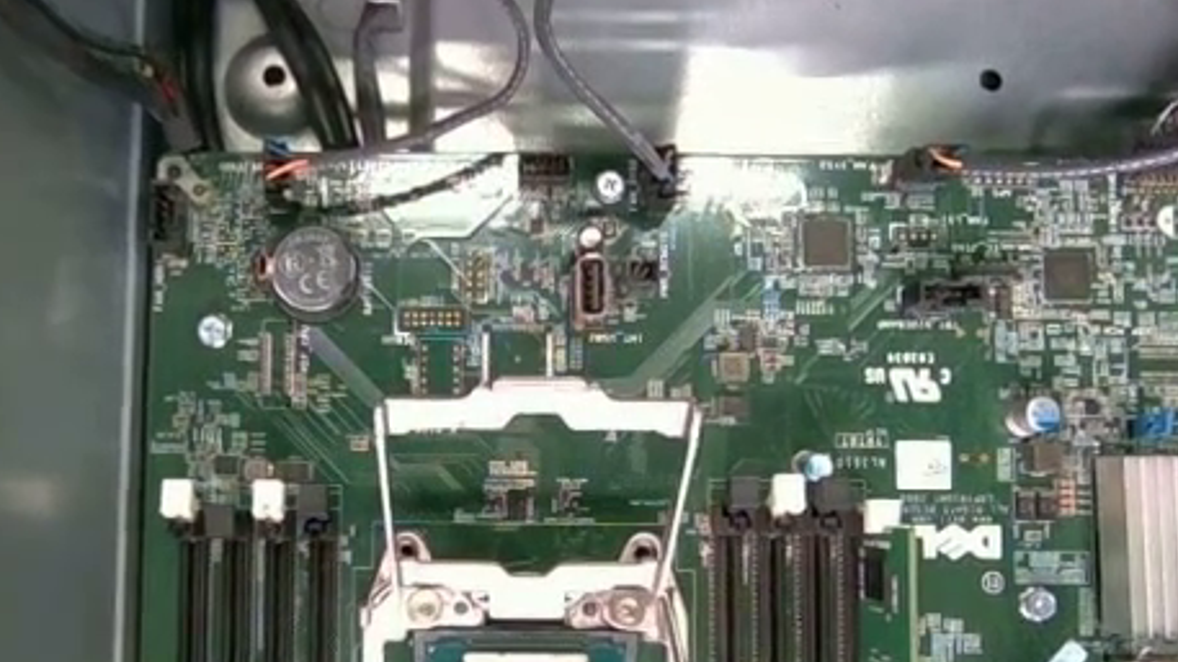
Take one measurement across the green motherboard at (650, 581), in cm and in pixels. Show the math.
Physical size ≈ 22.7 cm
Endpoints: (139, 570), (1103, 592)
Apparent size = √((1103 − 139)² + (592 − 570)²) = 964 px
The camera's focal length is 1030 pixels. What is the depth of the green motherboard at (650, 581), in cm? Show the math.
Depth = focal length × physical size ÷ apparent size = 1030 × 22.7 ÷ 964 = 24.3 cm
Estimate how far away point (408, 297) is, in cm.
24.5
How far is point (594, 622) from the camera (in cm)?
23.4
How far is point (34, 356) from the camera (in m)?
0.19
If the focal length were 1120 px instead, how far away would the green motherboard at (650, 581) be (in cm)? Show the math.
Depth = focal length × physical size ÷ apparent size = 1120 × 22.7 ÷ 964 = 26.4 cm
